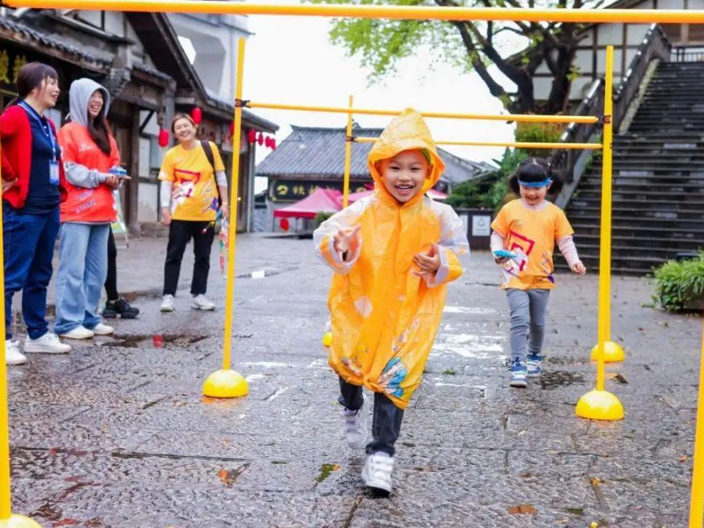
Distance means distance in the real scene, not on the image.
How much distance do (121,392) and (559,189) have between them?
3.06 meters

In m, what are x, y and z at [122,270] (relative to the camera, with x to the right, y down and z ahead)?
(-3.05, 0.09, 11.76)

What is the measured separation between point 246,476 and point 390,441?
53cm

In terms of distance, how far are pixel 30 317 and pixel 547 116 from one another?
3.40m

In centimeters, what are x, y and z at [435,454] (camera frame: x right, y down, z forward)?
(33, 77, 359)

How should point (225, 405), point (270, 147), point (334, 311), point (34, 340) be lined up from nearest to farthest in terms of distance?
point (334, 311)
point (225, 405)
point (34, 340)
point (270, 147)

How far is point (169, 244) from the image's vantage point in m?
7.63

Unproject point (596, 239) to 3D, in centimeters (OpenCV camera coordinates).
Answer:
(450, -45, 1646)

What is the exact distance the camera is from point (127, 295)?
8997 mm

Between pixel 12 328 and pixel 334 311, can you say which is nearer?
pixel 334 311

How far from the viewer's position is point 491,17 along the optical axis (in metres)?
2.74

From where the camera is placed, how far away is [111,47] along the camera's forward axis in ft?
54.9

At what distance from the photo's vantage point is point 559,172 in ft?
19.7

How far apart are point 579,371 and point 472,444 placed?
2184mm

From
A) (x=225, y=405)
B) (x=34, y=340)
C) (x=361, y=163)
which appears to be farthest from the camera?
(x=361, y=163)

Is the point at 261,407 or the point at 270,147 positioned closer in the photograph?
the point at 261,407

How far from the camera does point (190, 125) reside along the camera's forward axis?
7386 millimetres

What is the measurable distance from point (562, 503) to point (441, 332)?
4412 mm

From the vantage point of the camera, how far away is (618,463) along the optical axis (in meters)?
3.51

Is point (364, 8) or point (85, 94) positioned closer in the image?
point (364, 8)

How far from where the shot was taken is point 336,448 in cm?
363

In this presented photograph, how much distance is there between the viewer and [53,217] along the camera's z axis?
17.5ft

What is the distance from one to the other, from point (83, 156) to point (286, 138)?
43211mm
